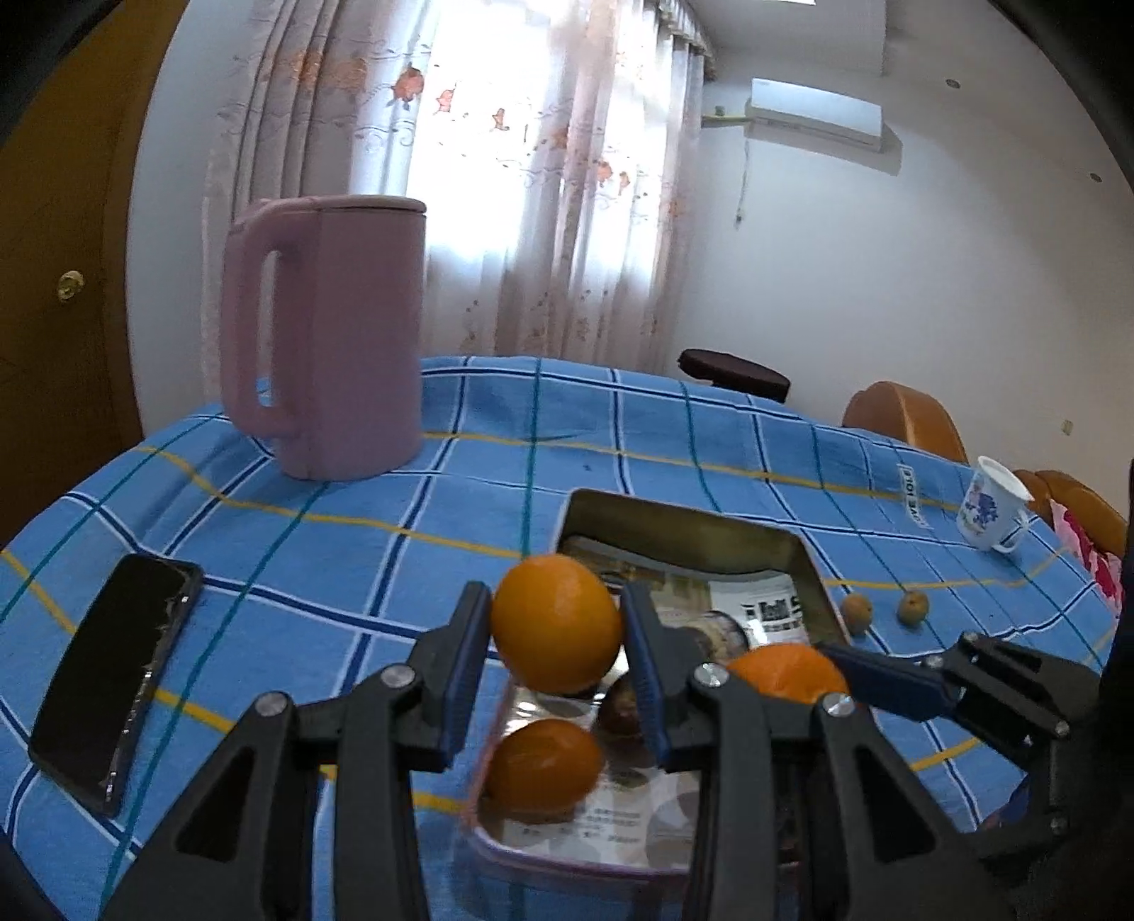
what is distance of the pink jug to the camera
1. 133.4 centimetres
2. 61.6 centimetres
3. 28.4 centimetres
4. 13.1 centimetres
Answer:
3
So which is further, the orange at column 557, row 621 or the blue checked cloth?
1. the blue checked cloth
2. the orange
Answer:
1
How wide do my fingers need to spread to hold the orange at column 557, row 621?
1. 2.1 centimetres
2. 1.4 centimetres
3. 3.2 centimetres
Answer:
3
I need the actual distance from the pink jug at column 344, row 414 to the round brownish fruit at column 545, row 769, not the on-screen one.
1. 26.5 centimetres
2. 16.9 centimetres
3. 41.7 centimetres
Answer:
1
